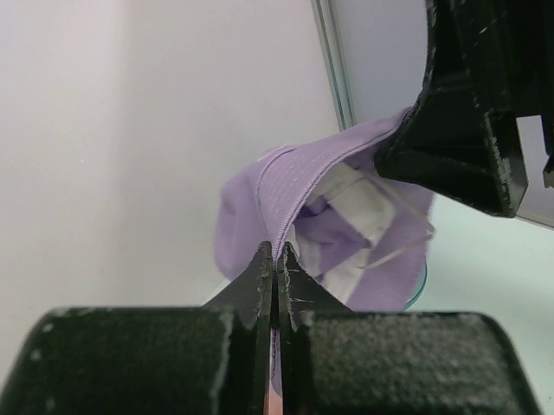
farther from lens, the spot at pixel 32,394 or the spot at pixel 194,110: spot at pixel 194,110
lens-to-spot at pixel 112,79 distance (m): 0.439
estimated depth of the spot at pixel 8,319 (m): 0.447
